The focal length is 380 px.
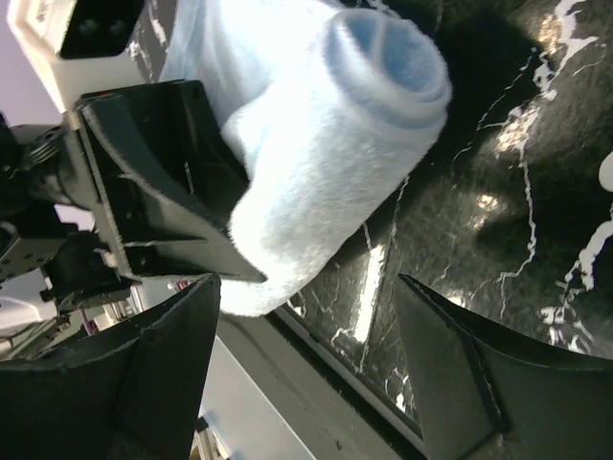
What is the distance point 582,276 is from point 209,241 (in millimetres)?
164

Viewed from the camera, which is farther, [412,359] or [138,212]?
[138,212]

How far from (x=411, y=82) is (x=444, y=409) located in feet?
0.293

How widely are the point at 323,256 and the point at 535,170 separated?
0.094 metres

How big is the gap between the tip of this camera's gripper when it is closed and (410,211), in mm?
62

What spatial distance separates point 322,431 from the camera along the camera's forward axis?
1.077 ft

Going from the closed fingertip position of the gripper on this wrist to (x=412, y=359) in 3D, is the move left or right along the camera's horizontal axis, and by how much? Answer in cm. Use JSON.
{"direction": "right", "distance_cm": 3.5}

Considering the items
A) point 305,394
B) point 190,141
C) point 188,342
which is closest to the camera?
point 188,342

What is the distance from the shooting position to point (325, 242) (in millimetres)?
169

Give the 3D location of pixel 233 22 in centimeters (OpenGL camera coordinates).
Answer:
(-4.0, 11.0, -19.4)

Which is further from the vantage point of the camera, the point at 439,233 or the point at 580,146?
the point at 439,233

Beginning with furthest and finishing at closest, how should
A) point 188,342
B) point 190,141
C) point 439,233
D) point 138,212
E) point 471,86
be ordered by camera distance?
point 190,141 → point 138,212 → point 439,233 → point 471,86 → point 188,342

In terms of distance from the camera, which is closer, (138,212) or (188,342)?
(188,342)

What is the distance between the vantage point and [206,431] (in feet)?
2.528

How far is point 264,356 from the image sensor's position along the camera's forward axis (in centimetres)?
37.5

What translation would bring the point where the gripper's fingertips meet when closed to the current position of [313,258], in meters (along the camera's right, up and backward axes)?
(0.003, 0.008, -0.029)

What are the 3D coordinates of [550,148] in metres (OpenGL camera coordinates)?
(0.078, 0.028, -0.120)

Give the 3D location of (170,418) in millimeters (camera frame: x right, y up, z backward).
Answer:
(-36, -48, -97)

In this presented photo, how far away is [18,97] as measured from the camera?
1.858 feet

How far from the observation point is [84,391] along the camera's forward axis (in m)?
0.060

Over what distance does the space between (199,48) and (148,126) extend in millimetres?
58

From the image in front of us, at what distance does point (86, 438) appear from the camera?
6.3 centimetres

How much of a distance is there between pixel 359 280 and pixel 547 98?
0.134 m

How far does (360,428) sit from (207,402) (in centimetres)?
49.4

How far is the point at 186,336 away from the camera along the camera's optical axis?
0.108 meters

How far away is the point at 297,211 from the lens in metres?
0.149

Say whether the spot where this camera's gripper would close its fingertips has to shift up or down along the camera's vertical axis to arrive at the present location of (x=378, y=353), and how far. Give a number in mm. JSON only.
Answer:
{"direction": "down", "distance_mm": 54}
